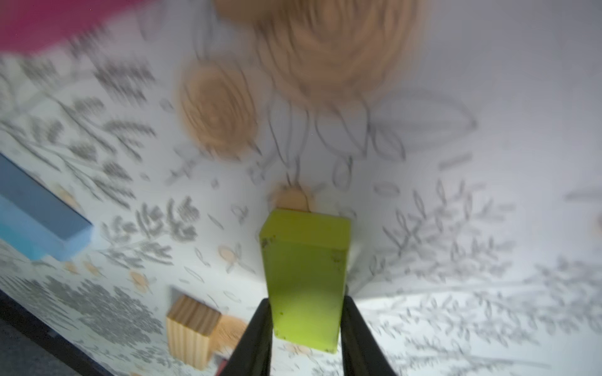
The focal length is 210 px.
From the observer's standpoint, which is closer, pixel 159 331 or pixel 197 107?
pixel 197 107

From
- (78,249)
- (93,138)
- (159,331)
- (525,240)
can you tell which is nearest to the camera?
(525,240)

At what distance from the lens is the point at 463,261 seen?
0.076 metres

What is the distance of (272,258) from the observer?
0.245ft

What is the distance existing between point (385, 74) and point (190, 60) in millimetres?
60

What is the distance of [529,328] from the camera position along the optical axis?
82 millimetres

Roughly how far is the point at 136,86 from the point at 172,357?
25.1 cm

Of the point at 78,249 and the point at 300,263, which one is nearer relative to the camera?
the point at 300,263

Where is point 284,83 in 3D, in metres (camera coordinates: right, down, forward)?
(-0.006, -0.030, 0.063)

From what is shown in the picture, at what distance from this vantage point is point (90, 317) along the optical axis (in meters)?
0.223

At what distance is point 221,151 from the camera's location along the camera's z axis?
0.080 m

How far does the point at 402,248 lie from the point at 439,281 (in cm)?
2.0

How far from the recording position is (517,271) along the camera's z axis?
0.072 m

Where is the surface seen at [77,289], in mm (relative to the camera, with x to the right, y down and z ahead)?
(-208, 86, 193)

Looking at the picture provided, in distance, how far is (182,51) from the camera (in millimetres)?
66

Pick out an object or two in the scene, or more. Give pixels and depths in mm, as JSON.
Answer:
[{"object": "green block", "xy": [306, 269], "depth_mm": 73}]

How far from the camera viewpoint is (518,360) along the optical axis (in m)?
0.091

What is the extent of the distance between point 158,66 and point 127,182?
0.201 ft
